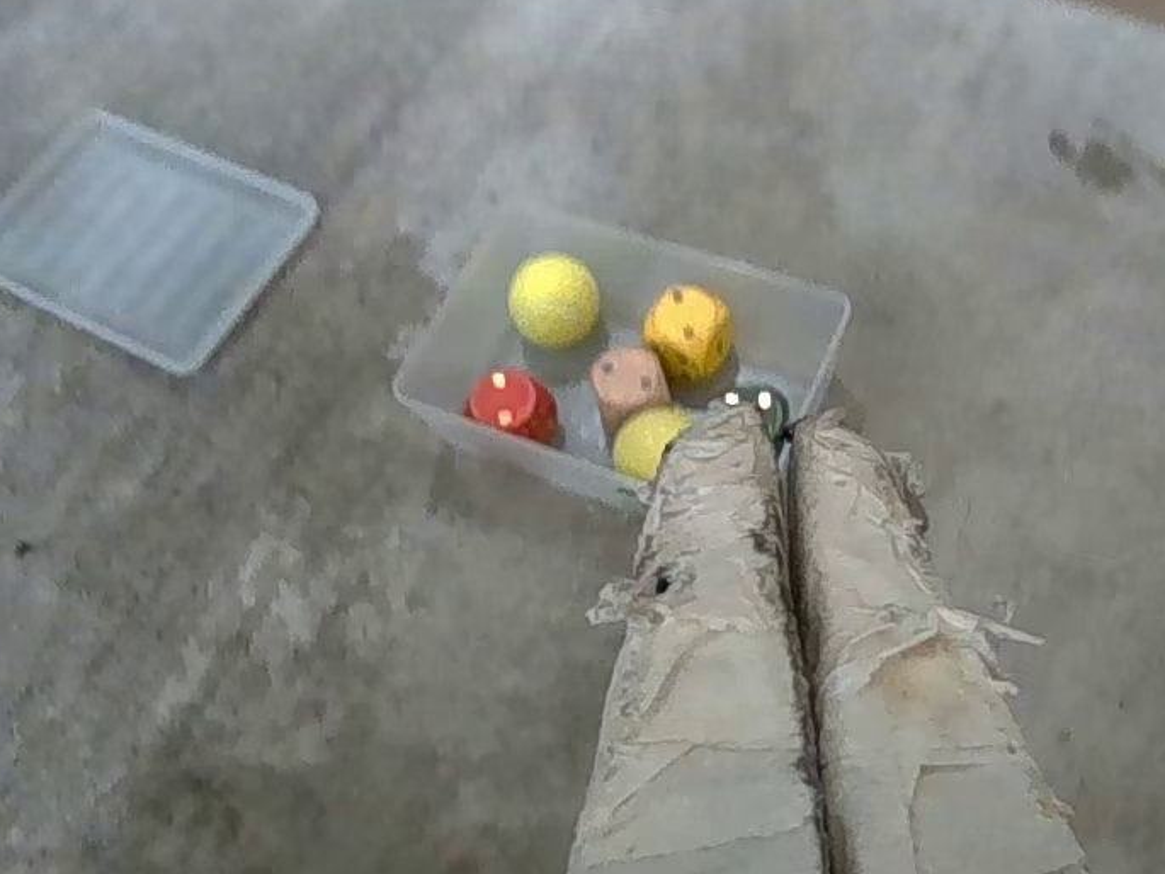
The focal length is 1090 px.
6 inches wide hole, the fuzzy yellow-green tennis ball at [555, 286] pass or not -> Yes
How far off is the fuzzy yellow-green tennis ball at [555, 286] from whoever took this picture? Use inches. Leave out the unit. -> 30.8
